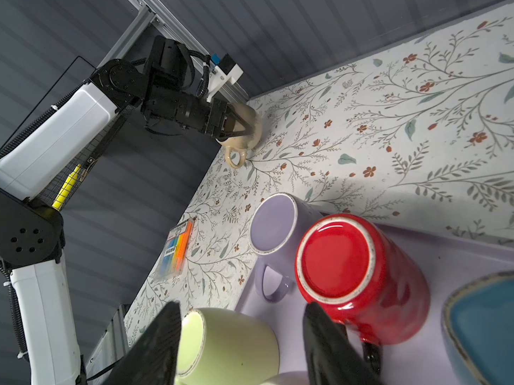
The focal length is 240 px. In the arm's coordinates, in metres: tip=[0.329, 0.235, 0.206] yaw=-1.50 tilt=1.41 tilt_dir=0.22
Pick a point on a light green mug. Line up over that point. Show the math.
Light green mug: at (227, 354)
Going straight down, the gripper lands: below the image
Error right in the image ≈ -0.133 m
Error up in the image ≈ 0.038 m
Image right, in the arm's axes = (cos(yaw), sin(yaw)) = (cos(-1.50), sin(-1.50)) = (0.071, -0.997)
Image up, in the arm's axes = (-sin(yaw), cos(yaw)) = (0.997, 0.071)
Move = error right × image right + error up × image up = -0.133 × (0.071, -0.997) + 0.038 × (0.997, 0.071) = (0.028, 0.135) m
Target = tip + move = (0.329, 0.235) + (0.028, 0.135) = (0.357, 0.370) m
Length of the move = √(0.028² + 0.135²) = 0.138 m
Lined up already (within 0.02 m)? 0.138 ≥ 0.02, so no
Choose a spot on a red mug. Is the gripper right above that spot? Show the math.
Red mug: at (356, 274)
Going straight down, the gripper lands: below the image
Error right in the image ≈ 0.020 m
Error up in the image ≈ 0.053 m
Image right, in the arm's axes = (cos(yaw), sin(yaw)) = (cos(-1.50), sin(-1.50)) = (0.071, -0.997)
Image up, in the arm's axes = (-sin(yaw), cos(yaw)) = (0.997, 0.071)
Move = error right × image right + error up × image up = 0.020 × (0.071, -0.997) + 0.053 × (0.997, 0.071) = (0.054, -0.016) m
Target = tip + move = (0.329, 0.235) + (0.054, -0.016) = (0.383, 0.219) m
Length of the move = √(0.054² + (-0.016)²) = 0.056 m
Lined up (within 0.02 m)? 0.056 ≥ 0.02, so no
